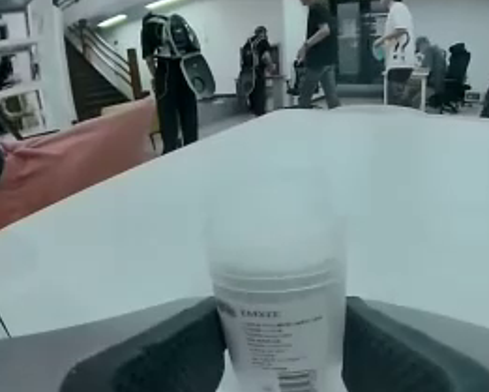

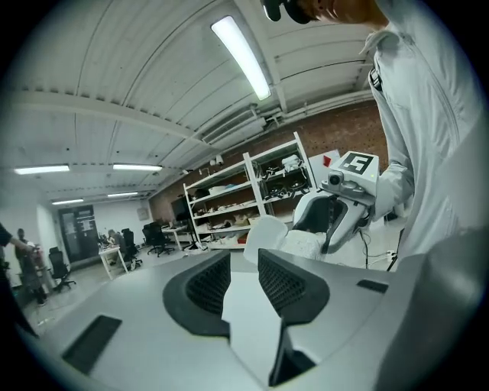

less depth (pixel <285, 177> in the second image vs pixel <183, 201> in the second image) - pixel <285, 177> in the second image
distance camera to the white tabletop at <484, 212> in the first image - 21.2 cm
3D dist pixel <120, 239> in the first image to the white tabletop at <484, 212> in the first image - 33.9 cm
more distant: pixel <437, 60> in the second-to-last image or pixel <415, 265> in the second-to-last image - pixel <437, 60> in the second-to-last image
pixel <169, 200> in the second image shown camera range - 464.4 cm
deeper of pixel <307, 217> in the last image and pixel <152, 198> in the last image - pixel <152, 198> in the last image
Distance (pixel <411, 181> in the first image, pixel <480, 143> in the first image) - 22.4 cm
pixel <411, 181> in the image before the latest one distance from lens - 29.1 cm
